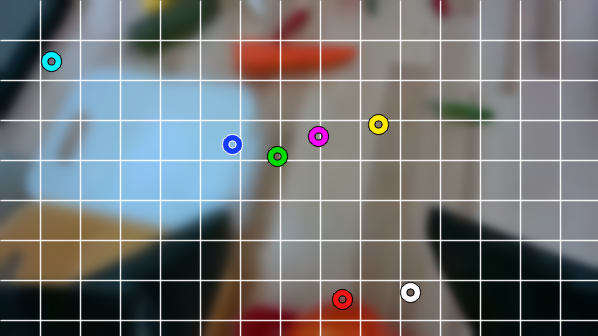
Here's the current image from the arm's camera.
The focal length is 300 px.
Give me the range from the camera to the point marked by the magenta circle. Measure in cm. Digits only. 33.7
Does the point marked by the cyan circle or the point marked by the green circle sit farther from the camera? point marked by the cyan circle
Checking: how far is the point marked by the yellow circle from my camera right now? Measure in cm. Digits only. 33.1
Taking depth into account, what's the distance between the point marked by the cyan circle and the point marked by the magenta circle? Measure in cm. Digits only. 41.0
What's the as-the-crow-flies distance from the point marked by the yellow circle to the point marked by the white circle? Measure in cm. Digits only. 17.2
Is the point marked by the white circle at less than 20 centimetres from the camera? no
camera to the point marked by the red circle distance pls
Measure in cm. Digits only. 28.2
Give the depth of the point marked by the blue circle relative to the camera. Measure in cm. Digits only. 34.7
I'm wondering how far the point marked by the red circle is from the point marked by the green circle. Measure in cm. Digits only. 16.1
